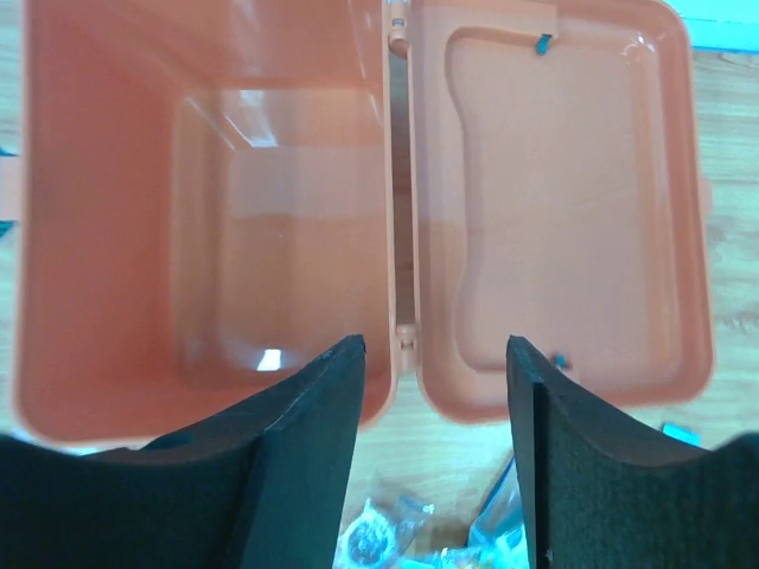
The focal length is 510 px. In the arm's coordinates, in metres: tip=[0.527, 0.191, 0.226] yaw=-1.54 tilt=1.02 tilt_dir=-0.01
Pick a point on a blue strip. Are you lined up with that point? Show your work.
Blue strip: pixel (722, 36)
Where the gripper would land if lowered vertically: (431, 352)
Gap right in the image ≈ 0.214 m
Gap up in the image ≈ 0.232 m
Image right, in the arm's axes = (cos(yaw), sin(yaw)) = (cos(-1.54), sin(-1.54)) = (0.031, -1.000)
Image up, in the arm's axes = (-sin(yaw), cos(yaw)) = (1.000, 0.031)
Move = gap right * image right + gap up * image up = 0.214 * (0.031, -1.000) + 0.232 * (1.000, 0.031) = (0.239, -0.207) m
Goal = tip + move = (0.527, 0.191) + (0.239, -0.207) = (0.766, -0.016) m
Length of the move = sqrt(0.239^2 + (-0.207)^2) = 0.316 m
Lined up (within 0.02 m)? 0.316 >= 0.02, so no
